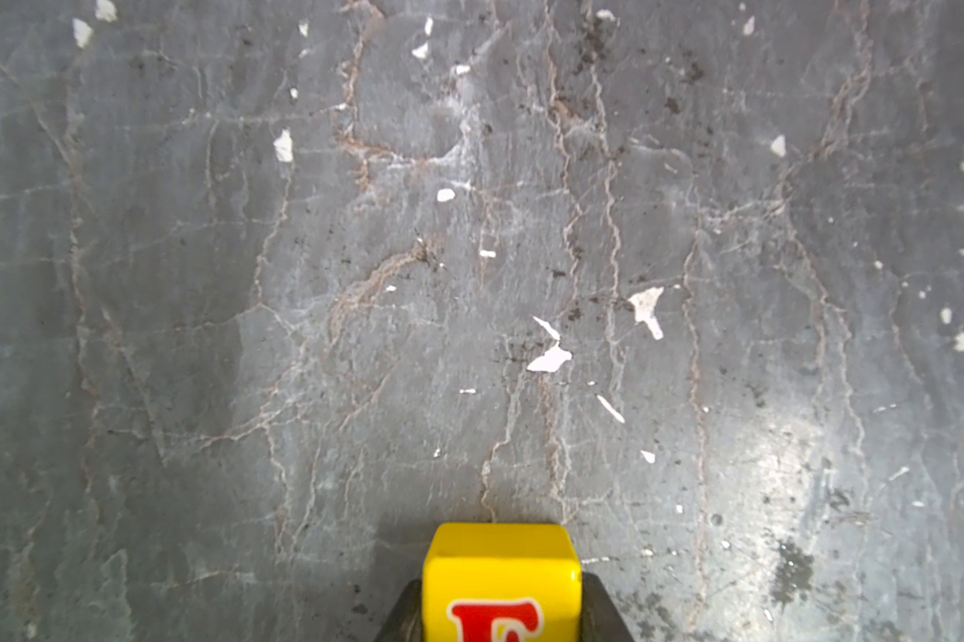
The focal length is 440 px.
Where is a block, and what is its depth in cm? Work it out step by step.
Position in the image: (501, 574)
Opposite edges: (423, 625), (579, 628)
Size in pixels = √((579 − 423)² + (628 − 625)²) = 156 px
Real size ≈ 2.7 cm
Depth = focal length × real size ÷ size in pixels = 440 × 2.7 ÷ 156 = 7.6 cm
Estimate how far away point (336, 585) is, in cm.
9.4
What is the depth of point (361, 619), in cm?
9.4
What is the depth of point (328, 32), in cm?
9.7
